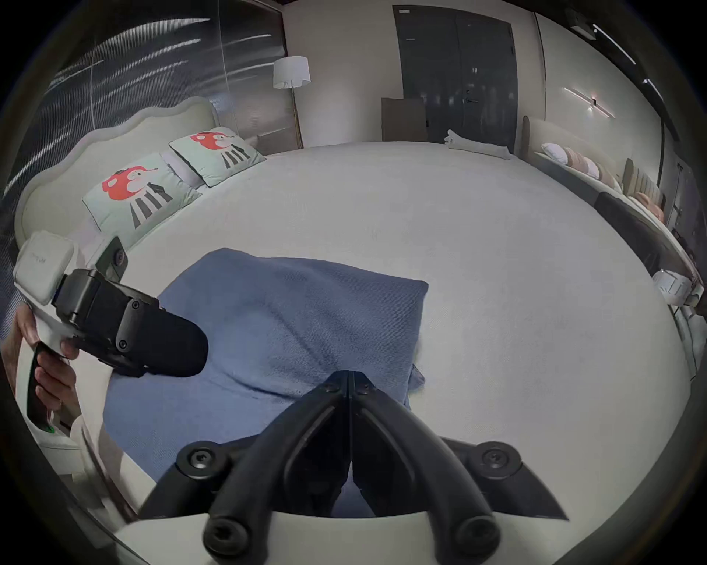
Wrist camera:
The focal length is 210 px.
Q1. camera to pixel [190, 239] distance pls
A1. 341 millimeters

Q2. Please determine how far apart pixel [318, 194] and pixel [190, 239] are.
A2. 283 millimeters

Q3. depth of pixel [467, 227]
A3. 249 millimeters

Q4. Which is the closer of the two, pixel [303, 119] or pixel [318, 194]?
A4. Pixel [318, 194]

